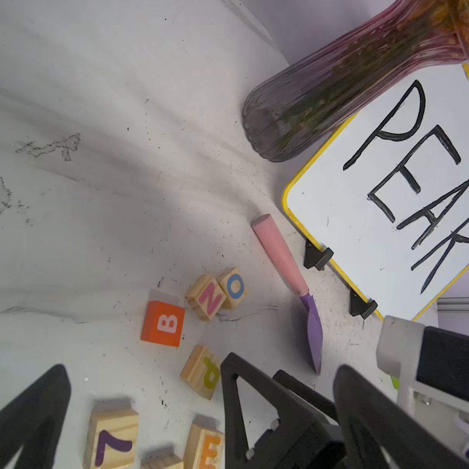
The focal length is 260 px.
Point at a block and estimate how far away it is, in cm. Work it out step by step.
Location: (113, 427)
Opposite edges: (87, 436), (136, 442)
Apparent size = √((136 − 87)² + (442 − 436)²) = 49 px
Real size ≈ 3.3 cm
Distance = focal length × real size / apparent size = 260 × 3.3 / 49 = 17.5 cm
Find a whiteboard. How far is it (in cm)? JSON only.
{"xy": [368, 210], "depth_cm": 36.9}
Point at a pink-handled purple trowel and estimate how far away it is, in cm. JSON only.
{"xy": [264, 227], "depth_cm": 31.0}
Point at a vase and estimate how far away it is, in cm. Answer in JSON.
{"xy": [423, 33], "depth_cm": 22.3}
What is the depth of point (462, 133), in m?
0.364
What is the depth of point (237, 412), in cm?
17.3
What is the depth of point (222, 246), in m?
0.290
